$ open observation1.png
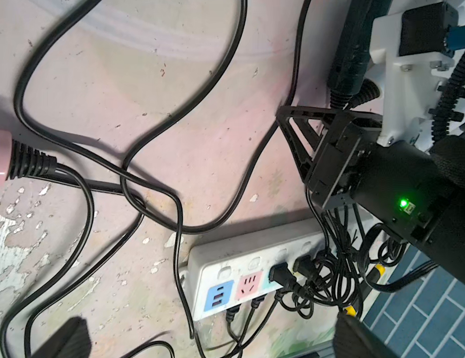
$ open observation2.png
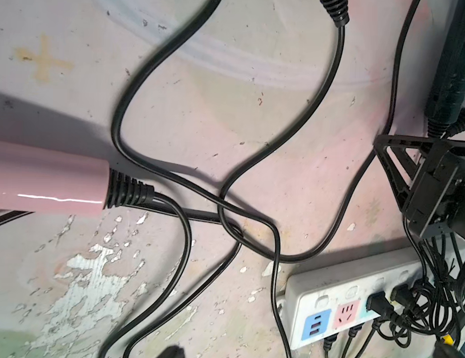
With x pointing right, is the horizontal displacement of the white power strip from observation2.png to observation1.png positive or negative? negative
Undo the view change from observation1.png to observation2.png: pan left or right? right
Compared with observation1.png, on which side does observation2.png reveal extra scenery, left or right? left
